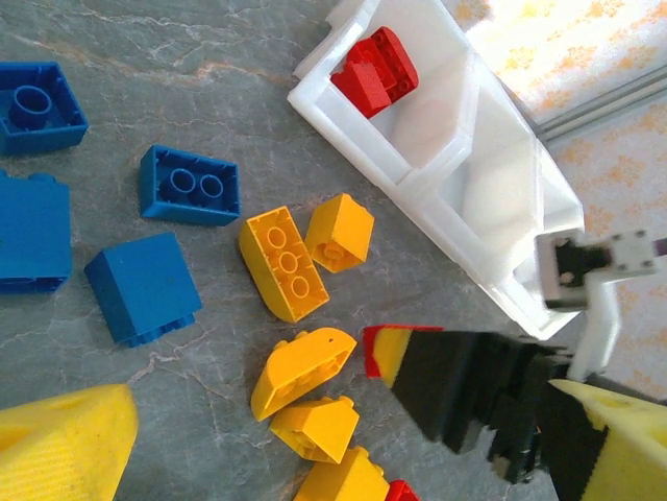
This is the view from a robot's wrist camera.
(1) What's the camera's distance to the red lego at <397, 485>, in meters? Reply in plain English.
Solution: Measured from the camera, the red lego at <397, 485> is 0.253 m away.
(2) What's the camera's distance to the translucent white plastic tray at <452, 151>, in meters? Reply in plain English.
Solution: Measured from the camera, the translucent white plastic tray at <452, 151> is 0.313 m away.
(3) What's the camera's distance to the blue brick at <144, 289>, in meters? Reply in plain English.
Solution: Measured from the camera, the blue brick at <144, 289> is 0.173 m away.
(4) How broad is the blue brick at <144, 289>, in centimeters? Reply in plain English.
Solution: The real-world width of the blue brick at <144, 289> is close to 4.2 cm.
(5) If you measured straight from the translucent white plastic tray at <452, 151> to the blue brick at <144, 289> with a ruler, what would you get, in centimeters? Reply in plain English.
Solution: In the real scene, the translucent white plastic tray at <452, 151> and the blue brick at <144, 289> are separated by 24.1 cm, point to point.
